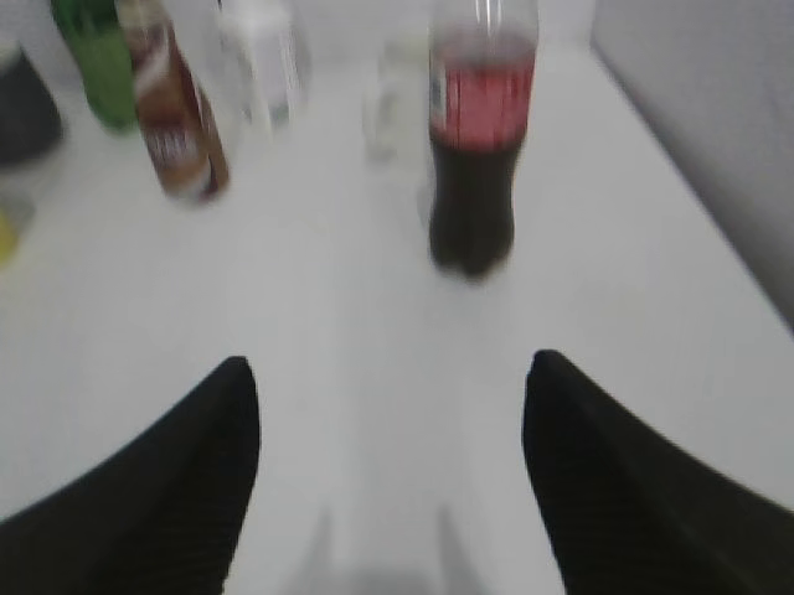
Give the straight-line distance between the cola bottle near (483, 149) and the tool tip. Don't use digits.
twenty-four centimetres
